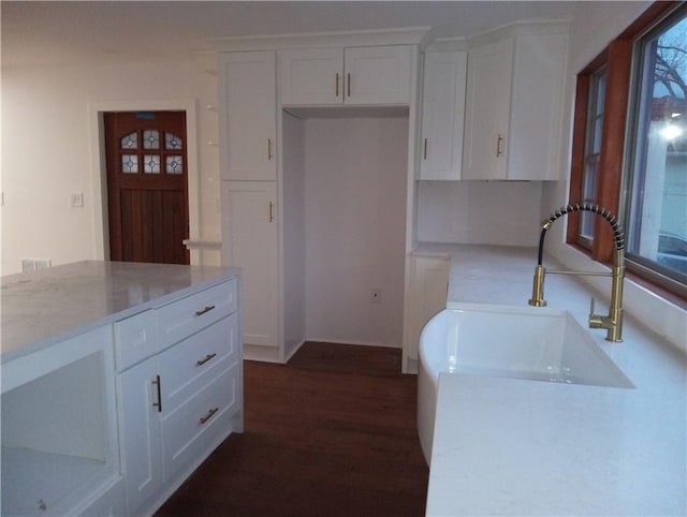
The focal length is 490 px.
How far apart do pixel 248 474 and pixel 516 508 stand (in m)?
1.75

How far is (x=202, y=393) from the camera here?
2.03m

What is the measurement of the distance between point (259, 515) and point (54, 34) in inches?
127

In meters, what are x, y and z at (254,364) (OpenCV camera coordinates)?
(-0.62, 0.75, 3.43)

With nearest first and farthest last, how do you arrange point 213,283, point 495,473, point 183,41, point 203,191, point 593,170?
point 495,473, point 213,283, point 593,170, point 183,41, point 203,191

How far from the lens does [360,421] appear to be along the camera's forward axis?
2.60m

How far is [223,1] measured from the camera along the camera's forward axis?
2.58 metres

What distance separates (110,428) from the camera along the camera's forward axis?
1.51m

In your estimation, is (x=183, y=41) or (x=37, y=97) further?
(x=37, y=97)

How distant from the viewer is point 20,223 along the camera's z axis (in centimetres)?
433

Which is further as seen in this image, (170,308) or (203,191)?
(203,191)

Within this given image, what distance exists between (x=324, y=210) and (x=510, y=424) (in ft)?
10.1

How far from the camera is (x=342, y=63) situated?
306cm

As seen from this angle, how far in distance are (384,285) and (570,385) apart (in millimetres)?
2839

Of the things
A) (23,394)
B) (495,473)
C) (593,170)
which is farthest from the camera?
(593,170)

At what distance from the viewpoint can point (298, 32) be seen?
3.01m

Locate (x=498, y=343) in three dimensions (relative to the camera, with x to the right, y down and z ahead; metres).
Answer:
(0.54, 0.30, 1.69)

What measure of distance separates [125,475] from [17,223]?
3682 millimetres

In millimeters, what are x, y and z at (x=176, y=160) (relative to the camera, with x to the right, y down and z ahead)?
(-1376, -810, 4012)

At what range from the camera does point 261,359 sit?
3498mm

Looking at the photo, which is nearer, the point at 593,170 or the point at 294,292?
the point at 593,170

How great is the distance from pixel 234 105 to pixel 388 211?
1.33m

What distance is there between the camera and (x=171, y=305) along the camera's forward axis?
1789 millimetres
